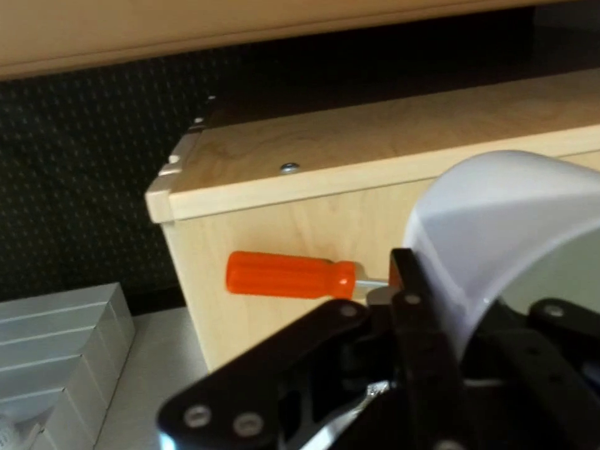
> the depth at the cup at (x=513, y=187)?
13.6 cm
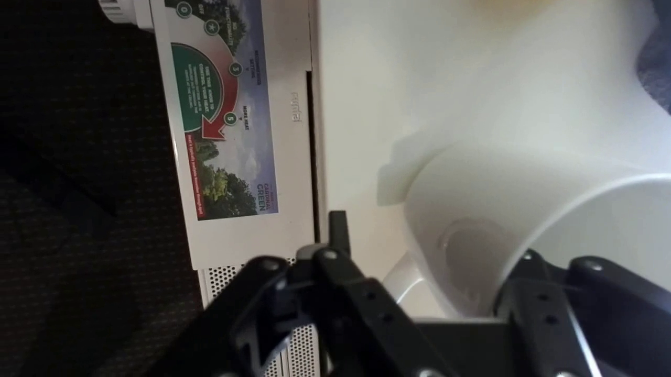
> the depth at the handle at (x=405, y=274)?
20.2 cm
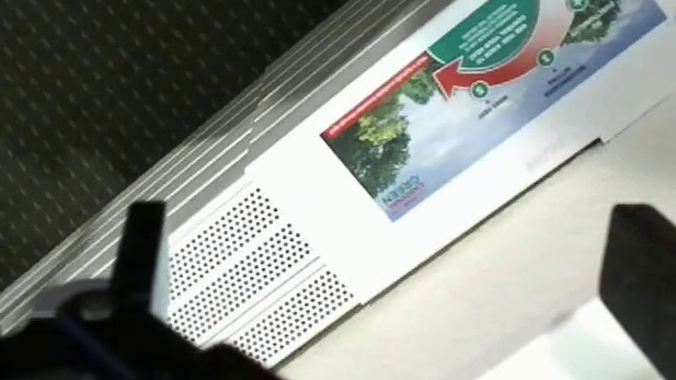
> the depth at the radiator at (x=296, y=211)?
52.1 cm
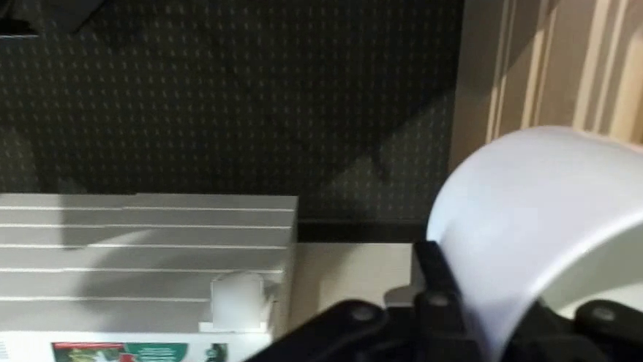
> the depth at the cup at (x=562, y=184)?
13.3 cm
